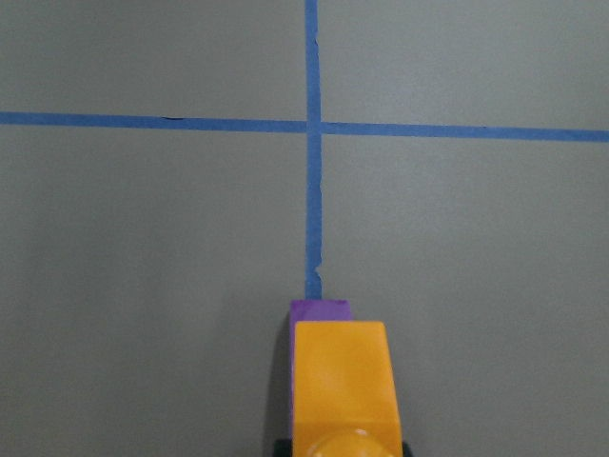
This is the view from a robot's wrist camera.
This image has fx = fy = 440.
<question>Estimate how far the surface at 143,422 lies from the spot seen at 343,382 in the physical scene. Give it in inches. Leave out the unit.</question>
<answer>4.9</answer>
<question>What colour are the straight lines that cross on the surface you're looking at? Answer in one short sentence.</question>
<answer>The crossing lines are blue.</answer>
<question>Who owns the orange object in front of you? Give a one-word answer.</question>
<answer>Unknown</answer>
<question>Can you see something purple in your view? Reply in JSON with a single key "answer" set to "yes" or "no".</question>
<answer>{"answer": "yes"}</answer>
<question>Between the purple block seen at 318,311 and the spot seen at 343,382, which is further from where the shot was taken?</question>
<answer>purple block</answer>
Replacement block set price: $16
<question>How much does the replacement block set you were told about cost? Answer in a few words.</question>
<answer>It costs $16.</answer>
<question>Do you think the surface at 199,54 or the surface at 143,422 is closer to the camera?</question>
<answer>surface at 143,422</answer>
